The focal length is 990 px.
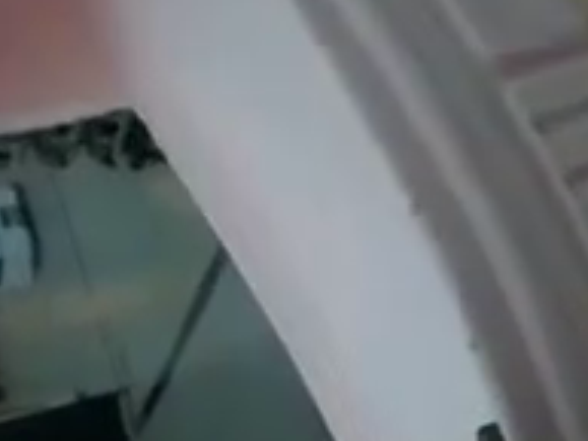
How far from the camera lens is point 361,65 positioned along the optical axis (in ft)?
0.290

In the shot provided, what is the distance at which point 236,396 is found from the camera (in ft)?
11.782

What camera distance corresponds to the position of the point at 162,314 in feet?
13.894

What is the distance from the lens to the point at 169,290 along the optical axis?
4088mm

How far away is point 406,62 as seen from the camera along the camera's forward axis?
0.284 ft

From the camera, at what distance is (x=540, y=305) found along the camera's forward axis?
8.5cm

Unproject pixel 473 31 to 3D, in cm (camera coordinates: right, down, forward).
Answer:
(1.6, -1.7, 8.8)

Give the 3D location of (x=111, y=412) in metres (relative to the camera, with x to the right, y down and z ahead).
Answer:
(-0.862, 0.943, 5.045)

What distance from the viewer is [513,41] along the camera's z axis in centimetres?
8.9

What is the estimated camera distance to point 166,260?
13.290 feet

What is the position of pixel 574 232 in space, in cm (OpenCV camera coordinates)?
(2.5, 0.1, 8.7)

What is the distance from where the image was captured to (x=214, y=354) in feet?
12.207
